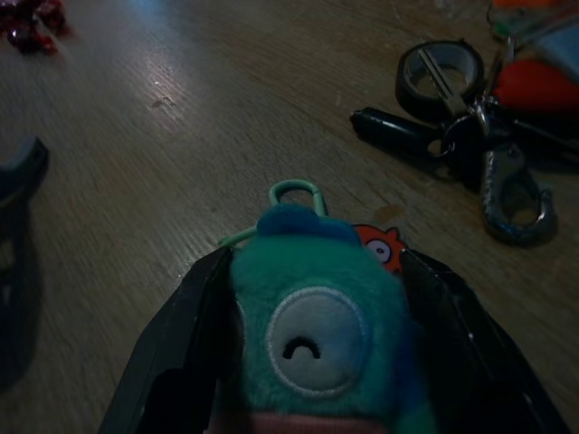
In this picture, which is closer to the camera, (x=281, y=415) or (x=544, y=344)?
(x=281, y=415)

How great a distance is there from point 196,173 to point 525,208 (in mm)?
153

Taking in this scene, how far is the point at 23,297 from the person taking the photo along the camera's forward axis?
16.7cm

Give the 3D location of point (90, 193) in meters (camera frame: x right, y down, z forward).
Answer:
(-0.107, -0.017, 0.198)

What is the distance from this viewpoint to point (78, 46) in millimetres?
296

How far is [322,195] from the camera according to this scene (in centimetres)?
17.1

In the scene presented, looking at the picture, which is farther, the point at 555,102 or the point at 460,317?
the point at 555,102

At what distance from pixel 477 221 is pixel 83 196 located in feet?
0.637

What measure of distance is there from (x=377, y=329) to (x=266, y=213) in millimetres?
52

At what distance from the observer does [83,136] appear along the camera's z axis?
0.227 m

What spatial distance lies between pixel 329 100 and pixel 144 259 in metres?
0.130

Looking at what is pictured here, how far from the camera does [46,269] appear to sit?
0.569 ft

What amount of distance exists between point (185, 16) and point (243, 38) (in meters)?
0.070

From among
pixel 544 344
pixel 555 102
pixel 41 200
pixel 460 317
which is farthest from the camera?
pixel 41 200

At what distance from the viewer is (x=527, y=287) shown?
134 mm

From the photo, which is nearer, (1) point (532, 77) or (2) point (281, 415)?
(2) point (281, 415)

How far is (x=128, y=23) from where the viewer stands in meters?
0.303

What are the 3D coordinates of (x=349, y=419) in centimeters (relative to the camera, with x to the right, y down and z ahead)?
(1.3, 4.2, 7.9)

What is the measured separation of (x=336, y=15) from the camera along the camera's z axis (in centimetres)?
25.8

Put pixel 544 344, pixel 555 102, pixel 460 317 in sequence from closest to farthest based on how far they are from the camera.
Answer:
pixel 460 317 < pixel 544 344 < pixel 555 102

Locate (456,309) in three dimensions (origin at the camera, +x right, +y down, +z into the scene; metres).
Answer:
(0.035, 0.018, 0.076)

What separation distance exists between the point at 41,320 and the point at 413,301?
6.09 inches

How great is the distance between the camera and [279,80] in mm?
226
